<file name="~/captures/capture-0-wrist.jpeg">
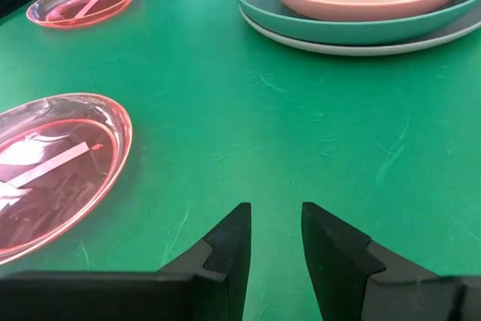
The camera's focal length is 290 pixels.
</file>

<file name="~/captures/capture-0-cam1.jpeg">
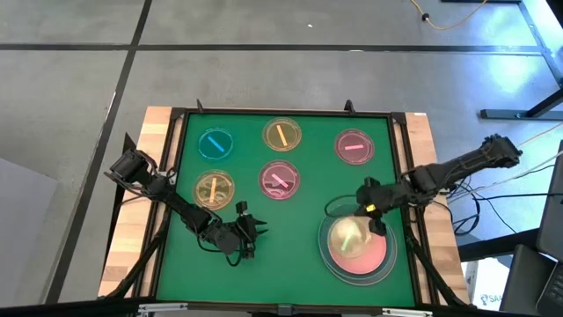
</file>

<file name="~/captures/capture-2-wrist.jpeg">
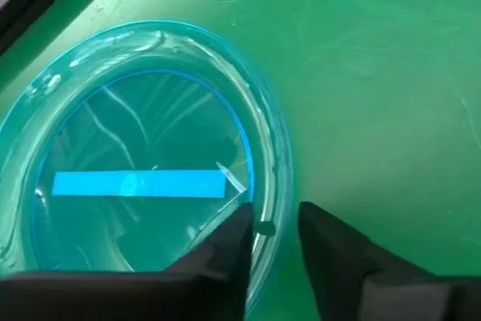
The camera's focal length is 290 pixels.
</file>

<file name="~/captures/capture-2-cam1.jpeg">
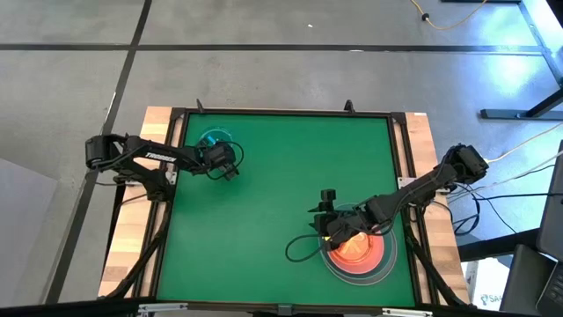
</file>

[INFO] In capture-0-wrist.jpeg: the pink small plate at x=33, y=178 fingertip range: 7 in
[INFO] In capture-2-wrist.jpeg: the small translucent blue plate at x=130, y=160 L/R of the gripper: Left
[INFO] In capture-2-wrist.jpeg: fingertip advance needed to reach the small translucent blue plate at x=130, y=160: 1 in
